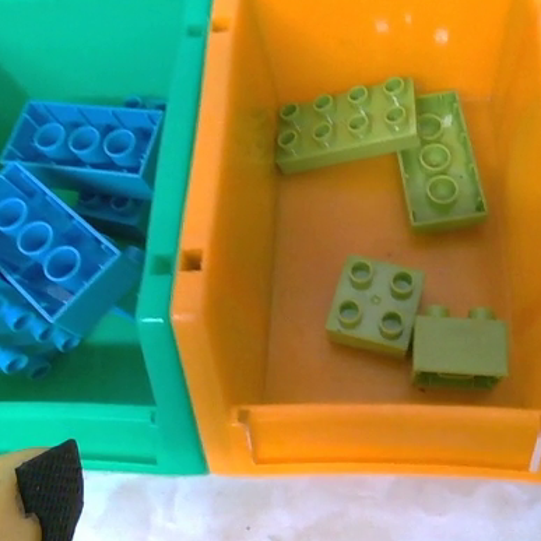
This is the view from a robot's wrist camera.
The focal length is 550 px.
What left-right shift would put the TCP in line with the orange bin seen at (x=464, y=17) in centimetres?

right 5.0

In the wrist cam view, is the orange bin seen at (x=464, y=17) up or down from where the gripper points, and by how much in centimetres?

up 6.7

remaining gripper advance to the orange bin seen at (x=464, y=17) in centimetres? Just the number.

16.4

